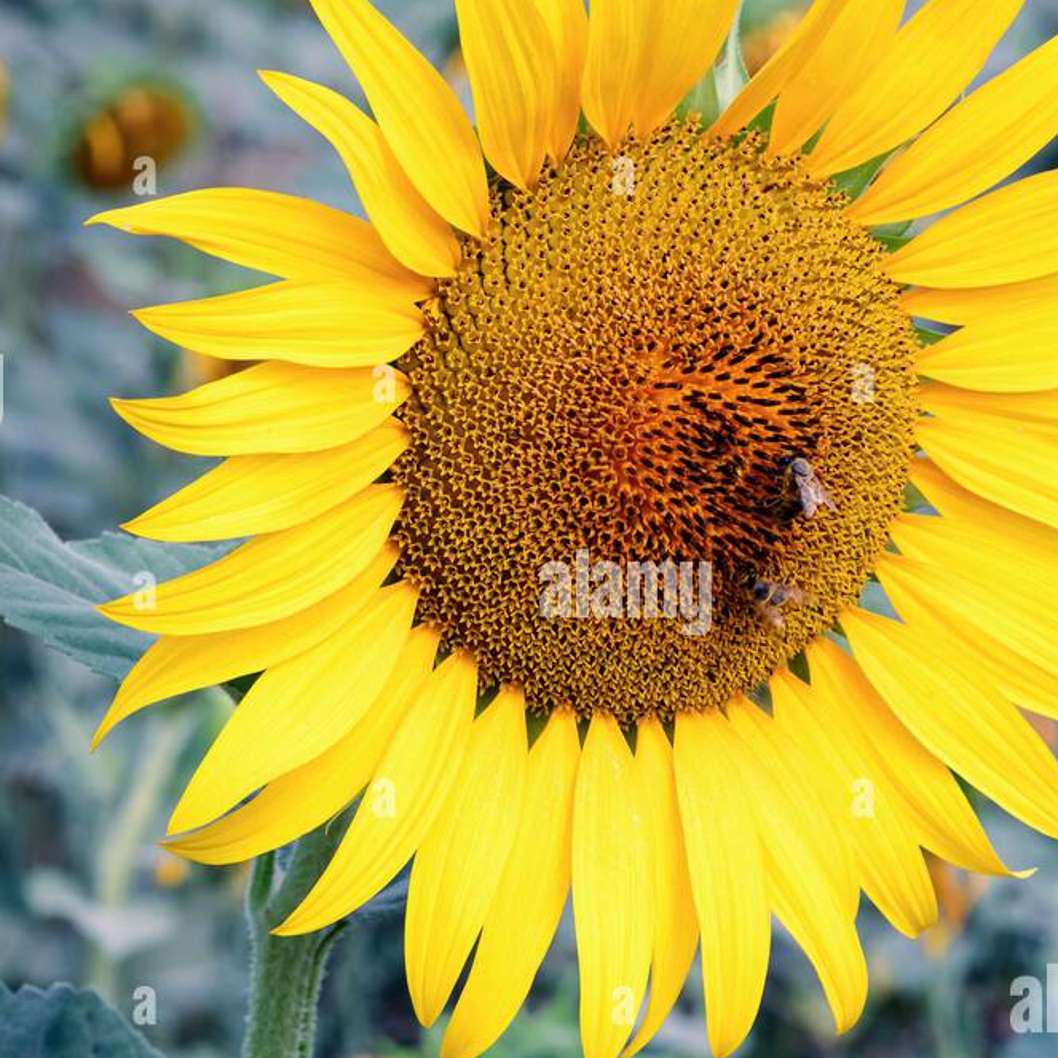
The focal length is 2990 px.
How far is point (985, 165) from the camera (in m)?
0.599
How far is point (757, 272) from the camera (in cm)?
59.7
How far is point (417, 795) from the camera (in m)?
0.582
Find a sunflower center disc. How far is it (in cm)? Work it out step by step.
Pixel: (653, 426)
Opposite edges: (546, 706), (760, 138)
Size in pixels = sqrt((760 - 546)^2 + (706 - 138)^2) = 607 px
Real size ≈ 12.1 cm
Depth = focal length * real size / size in pixels = 2990 * 12.1 / 607 = 59.6 cm
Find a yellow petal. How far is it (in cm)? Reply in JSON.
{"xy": [1057, 217], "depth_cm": 59.6}
